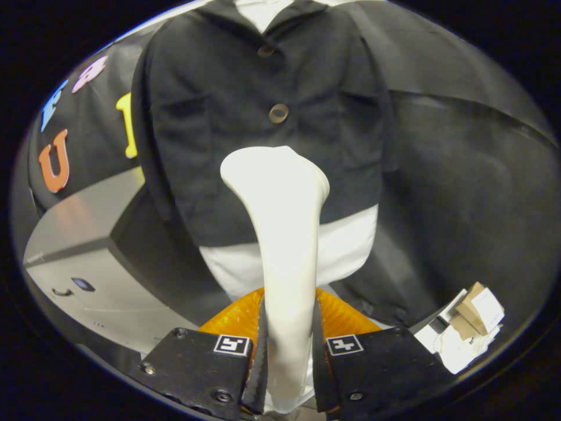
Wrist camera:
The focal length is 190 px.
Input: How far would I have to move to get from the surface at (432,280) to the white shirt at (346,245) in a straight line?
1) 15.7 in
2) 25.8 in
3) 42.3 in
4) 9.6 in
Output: 2
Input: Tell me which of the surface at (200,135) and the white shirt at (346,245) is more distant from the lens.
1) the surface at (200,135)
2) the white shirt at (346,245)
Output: 2
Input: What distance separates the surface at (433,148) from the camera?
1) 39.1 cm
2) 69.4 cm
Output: 1
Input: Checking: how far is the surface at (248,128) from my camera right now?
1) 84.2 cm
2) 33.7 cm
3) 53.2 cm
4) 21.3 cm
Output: 4
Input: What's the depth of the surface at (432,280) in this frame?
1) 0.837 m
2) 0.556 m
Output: 2
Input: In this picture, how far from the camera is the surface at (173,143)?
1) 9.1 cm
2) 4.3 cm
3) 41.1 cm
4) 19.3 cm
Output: 4
